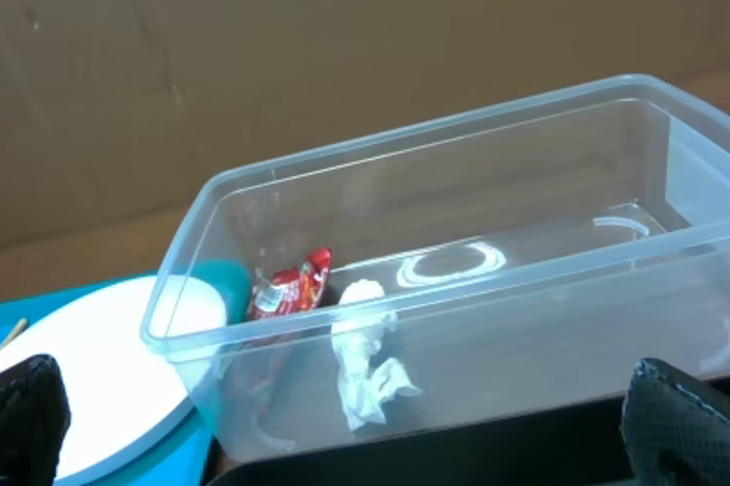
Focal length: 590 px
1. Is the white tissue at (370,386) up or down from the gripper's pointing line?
down
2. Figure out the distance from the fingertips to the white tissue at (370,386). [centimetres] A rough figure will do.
21 centimetres
